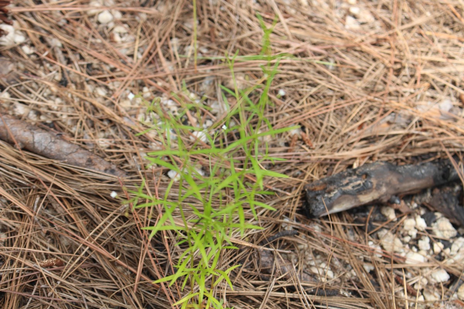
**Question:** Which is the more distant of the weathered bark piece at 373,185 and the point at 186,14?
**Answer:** the point at 186,14

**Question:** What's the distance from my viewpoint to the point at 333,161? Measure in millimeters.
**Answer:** 417 mm

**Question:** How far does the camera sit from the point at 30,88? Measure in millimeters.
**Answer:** 414 mm

